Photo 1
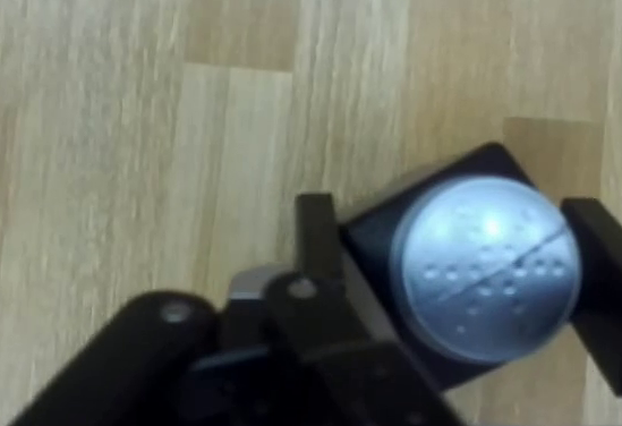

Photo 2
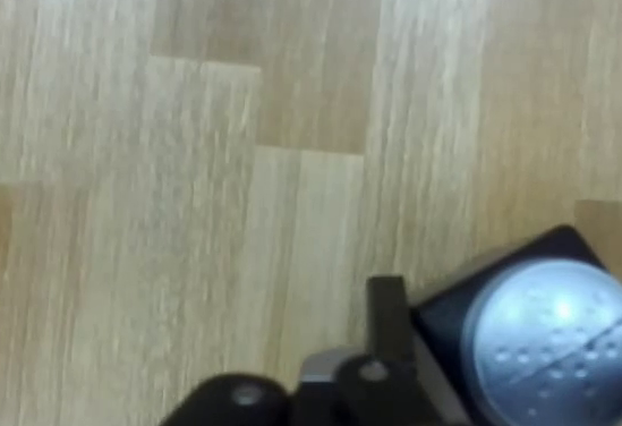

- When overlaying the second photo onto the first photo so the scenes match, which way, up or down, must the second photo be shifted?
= up
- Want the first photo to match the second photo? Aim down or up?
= up
